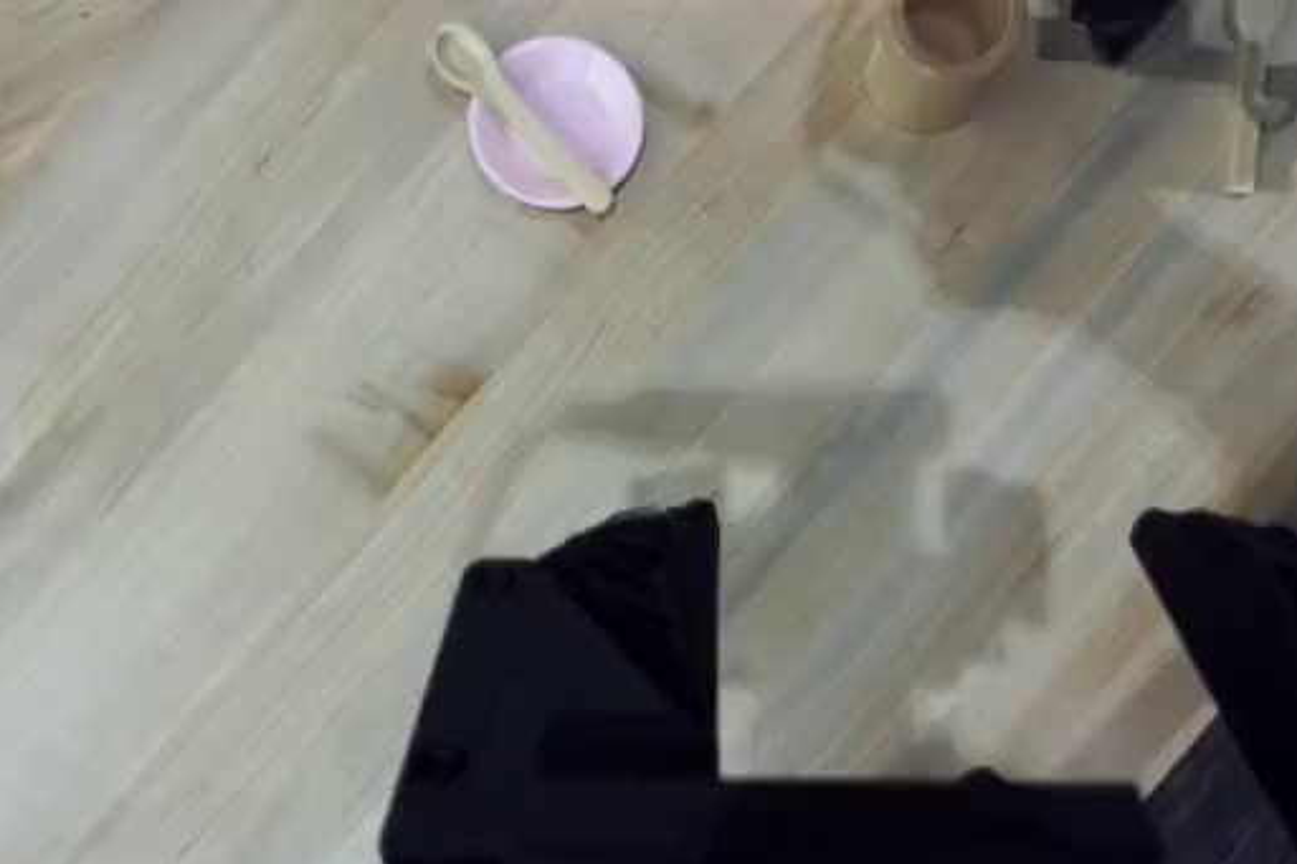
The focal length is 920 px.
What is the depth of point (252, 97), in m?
0.430
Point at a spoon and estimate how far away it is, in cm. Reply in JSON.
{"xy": [464, 59], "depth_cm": 42.3}
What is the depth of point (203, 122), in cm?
43.0
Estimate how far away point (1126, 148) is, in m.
0.436
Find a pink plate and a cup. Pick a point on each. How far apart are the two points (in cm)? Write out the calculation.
Pink plate: pixel (571, 79), depth ≈ 42.6 cm
Cup: pixel (943, 39), depth ≈ 41.6 cm
Difference across the image ≈ 17.0 cm
Depth difference = 42.6 − 41.6 = 1.0 cm
Total distance = √(difference across the image² + depth difference²) = √(17.0² + 1.0²) = 17.0 cm
